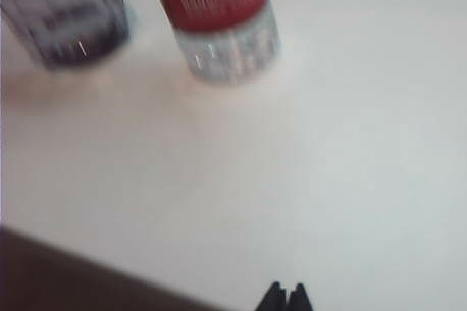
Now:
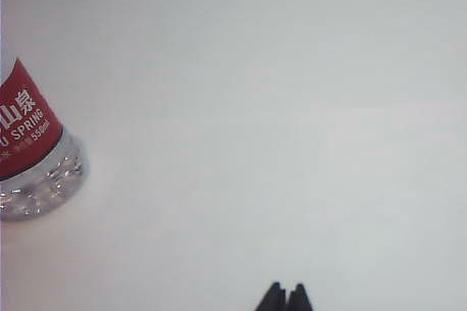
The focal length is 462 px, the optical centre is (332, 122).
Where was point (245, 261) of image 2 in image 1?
[450, 170]
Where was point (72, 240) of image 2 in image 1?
[265, 107]
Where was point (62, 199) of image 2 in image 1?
[255, 65]
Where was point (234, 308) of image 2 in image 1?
[440, 215]
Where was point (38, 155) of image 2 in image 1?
[246, 13]
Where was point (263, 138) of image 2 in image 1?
[465, 45]
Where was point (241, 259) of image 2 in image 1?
[446, 167]
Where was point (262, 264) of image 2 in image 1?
out of view
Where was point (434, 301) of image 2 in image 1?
out of view
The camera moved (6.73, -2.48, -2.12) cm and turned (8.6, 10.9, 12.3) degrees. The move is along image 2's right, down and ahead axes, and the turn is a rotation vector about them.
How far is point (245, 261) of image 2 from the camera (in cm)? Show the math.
In image 1: (450, 170)
Lens distortion: small
Without the rotation = (450, 170) rotated by (-8.6, -10.9, -12.3) degrees = (377, 222)
Parallax in x = 377 - 245 = 132 px
Pixels from centre = 377 - 332 = 45 px
Depth = (focal length * move right - pixels from centre * move ahead) / parallax = (462 * 6.73 - 45 * (-2.12)) / 132 = (3109.26 - (-95.4)) / 132 = 3204.66 / 132 = 24.3 cm
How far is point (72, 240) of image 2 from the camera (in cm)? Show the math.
In image 1: (265, 107)
Lens distortion: small
Without the rotation = (265, 107) rotated by (-8.6, -10.9, -12.3) degrees = (177, 203)
Parallax in x = 177 - 72 = 105 px
Pixels from centre = 177 - 332 = -155 px
Depth = (focal length * move right - pixels from centre * move ahead) / parallax = (462 * 6.73 - (-155) * (-2.12)) / 105 = (3109.26 - 328.6) / 105 = 2780.66 / 105 = 26.5 cm
